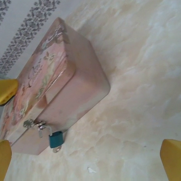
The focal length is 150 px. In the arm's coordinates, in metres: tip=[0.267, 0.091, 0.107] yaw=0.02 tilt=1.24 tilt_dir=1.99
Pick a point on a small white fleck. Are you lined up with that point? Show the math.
Small white fleck: pixel (92, 170)
Spot straight below the gripper: (161, 163)
Gap right in the picture ~ -0.097 m
Gap up in the picture ~ 0.005 m (as if seen from straight overhead; perspective puts the point's pixel below the landing spot)
Picture right, in the arm's axes = (cos(yaw), sin(yaw)) = (cos(0.02), sin(0.02)) = (1.000, 0.020)
Picture up, in the arm's axes = (-sin(yaw), cos(yaw)) = (-0.020, 1.000)
Move = gap right * picture right + gap up * picture up = -0.097 * (1.000, 0.020) + 0.005 * (-0.020, 1.000) = (-0.097, 0.003) m
New position = tip + move = (0.267, 0.091) + (-0.097, 0.003) = (0.170, 0.094) m
Distance to move = sqrt((-0.097)**2 + 0.003**2) = 0.097 m
Lined up (within 0.02 m)? 0.097 >= 0.02, so no
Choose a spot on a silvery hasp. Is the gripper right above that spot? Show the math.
Silvery hasp: pixel (36, 124)
Spot straight below the gripper: (161, 163)
Gap right in the picture ~ -0.154 m
Gap up in the picture ~ 0.070 m
Picture right, in the arm's axes = (cos(yaw), sin(yaw)) = (cos(0.02), sin(0.02)) = (1.000, 0.020)
Picture up, in the arm's axes = (-sin(yaw), cos(yaw)) = (-0.020, 1.000)
Move = gap right * picture right + gap up * picture up = -0.154 * (1.000, 0.020) + 0.070 * (-0.020, 1.000) = (-0.155, 0.067) m
New position = tip + move = (0.267, 0.091) + (-0.155, 0.067) = (0.112, 0.158) m
Distance to move = sqrt((-0.155)**2 + 0.067**2) = 0.169 m
Lined up (within 0.02 m)? 0.169 >= 0.02, so no
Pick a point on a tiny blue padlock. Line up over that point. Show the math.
Tiny blue padlock: pixel (56, 138)
Spot straight below the gripper: (161, 163)
Gap right in the picture ~ -0.158 m
Gap up in the picture ~ 0.058 m
Picture right, in the arm's axes = (cos(yaw), sin(yaw)) = (cos(0.02), sin(0.02)) = (1.000, 0.020)
Picture up, in the arm's axes = (-sin(yaw), cos(yaw)) = (-0.020, 1.000)
Move = gap right * picture right + gap up * picture up = -0.158 * (1.000, 0.020) + 0.058 * (-0.020, 1.000) = (-0.159, 0.055) m
New position = tip + move = (0.267, 0.091) + (-0.159, 0.055) = (0.108, 0.146) m
Distance to move = sqrt((-0.159)**2 + 0.055**2) = 0.168 m
Lined up to begin with (within 0.02 m)? 0.168 >= 0.02, so no
